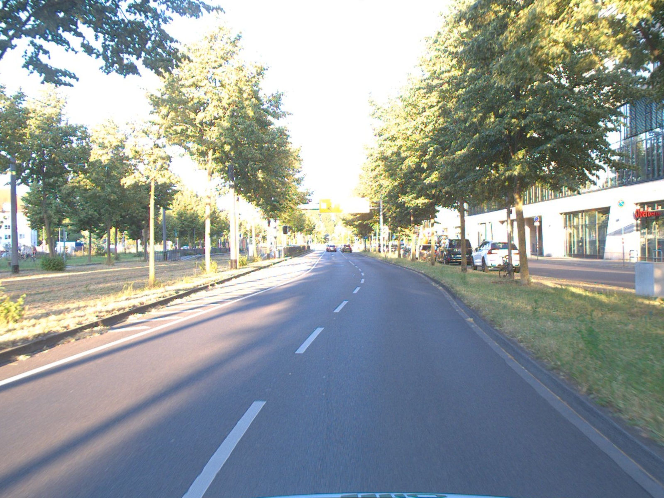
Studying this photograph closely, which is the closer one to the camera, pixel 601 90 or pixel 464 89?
pixel 464 89

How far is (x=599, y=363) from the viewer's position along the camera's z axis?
6.77 meters

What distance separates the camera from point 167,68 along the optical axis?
12755 millimetres

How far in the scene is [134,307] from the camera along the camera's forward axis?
14558 mm

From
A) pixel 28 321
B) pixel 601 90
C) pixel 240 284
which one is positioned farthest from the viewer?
pixel 240 284

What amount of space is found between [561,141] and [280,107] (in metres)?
16.8

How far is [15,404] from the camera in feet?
20.7

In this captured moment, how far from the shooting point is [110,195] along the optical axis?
48837mm

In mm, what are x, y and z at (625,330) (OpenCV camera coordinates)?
(4116, 1096, 9256)

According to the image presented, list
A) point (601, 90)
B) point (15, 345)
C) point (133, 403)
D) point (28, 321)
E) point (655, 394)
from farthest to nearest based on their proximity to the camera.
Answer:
point (601, 90), point (28, 321), point (15, 345), point (133, 403), point (655, 394)

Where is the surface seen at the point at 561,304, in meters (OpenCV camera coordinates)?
(4.76, 1.09, 13.70)

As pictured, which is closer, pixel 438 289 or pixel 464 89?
pixel 464 89

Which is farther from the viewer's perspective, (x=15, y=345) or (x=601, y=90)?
(x=601, y=90)

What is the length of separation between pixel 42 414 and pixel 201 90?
26037 mm

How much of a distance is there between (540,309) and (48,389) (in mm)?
8999

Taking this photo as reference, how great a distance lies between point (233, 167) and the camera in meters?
36.3

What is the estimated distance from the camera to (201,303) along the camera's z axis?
1673cm

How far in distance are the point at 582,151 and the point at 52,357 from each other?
16.7 metres

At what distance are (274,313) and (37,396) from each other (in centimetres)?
776

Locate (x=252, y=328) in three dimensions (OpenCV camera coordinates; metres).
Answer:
(-1.40, 1.33, 11.87)

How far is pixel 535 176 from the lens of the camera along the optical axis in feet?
66.1

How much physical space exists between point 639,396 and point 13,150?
106 ft

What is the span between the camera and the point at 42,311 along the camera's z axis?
43.5ft
